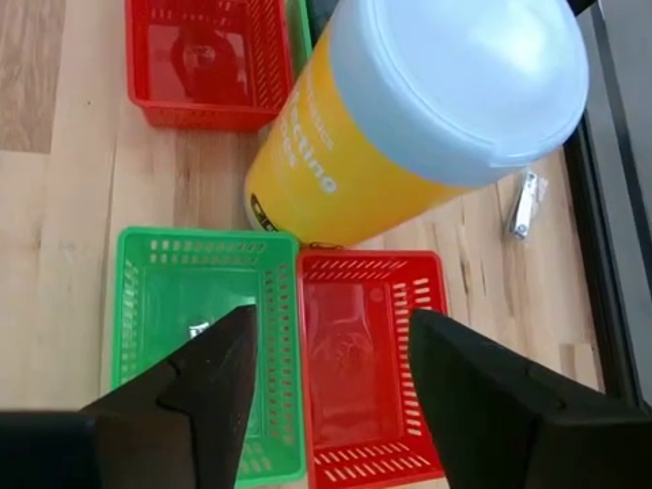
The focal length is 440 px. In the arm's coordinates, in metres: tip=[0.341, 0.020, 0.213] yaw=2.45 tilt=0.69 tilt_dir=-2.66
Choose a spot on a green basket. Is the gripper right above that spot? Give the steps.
Green basket: pixel (192, 272)
Where the gripper would land: (211, 349)
Error right in the image ≈ -0.017 m
Error up in the image ≈ 0.055 m
Image right, in the arm's axes = (cos(yaw), sin(yaw)) = (cos(2.45), sin(2.45)) = (-0.770, 0.638)
Image up, in the arm's axes = (-sin(yaw), cos(yaw)) = (-0.638, -0.770)
Move = error right × image right + error up × image up = -0.017 × (-0.770, 0.638) + 0.055 × (-0.638, -0.770) = (-0.022, -0.053) m
Goal = tip + move = (0.341, 0.020) + (-0.022, -0.053) = (0.319, -0.033) m
Length of the move = √((-0.022)² + (-0.053)²) = 0.057 m
Lined up (within 0.02 m)? 0.057 ≥ 0.02, so no
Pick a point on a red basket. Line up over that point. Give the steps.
Red basket: pixel (211, 72)
Where the gripper would land: (211, 349)
Error right in the image ≈ -0.012 m
Error up in the image ≈ 0.223 m
Image right, in the arm's axes = (cos(yaw), sin(yaw)) = (cos(2.45), sin(2.45)) = (-0.770, 0.638)
Image up, in the arm's axes = (-sin(yaw), cos(yaw)) = (-0.638, -0.770)
Move = error right × image right + error up × image up = -0.012 × (-0.770, 0.638) + 0.223 × (-0.638, -0.770) = (-0.133, -0.179) m
Goal = tip + move = (0.341, 0.020) + (-0.133, -0.179) = (0.208, -0.159) m
Length of the move = √((-0.133)² + (-0.179)²) = 0.223 m
Lined up to begin with (within 0.02 m)? 0.223 ≥ 0.02, so no
